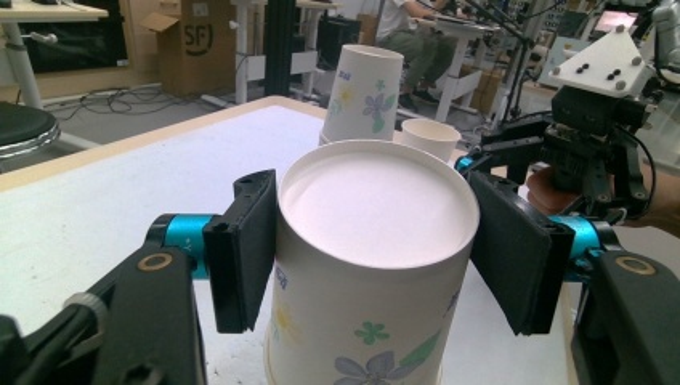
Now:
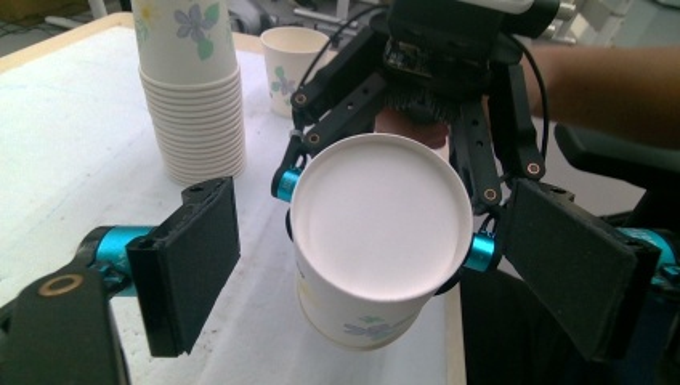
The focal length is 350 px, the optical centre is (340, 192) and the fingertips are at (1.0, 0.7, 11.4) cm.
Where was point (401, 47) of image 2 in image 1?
[557, 126]
